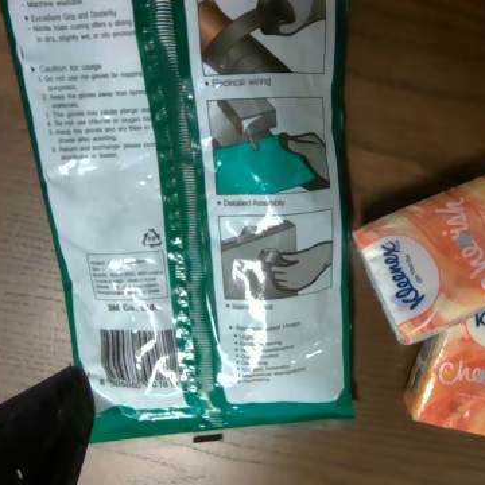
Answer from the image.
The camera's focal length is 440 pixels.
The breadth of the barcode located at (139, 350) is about 38 millimeters.
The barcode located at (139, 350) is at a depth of 207 millimeters.
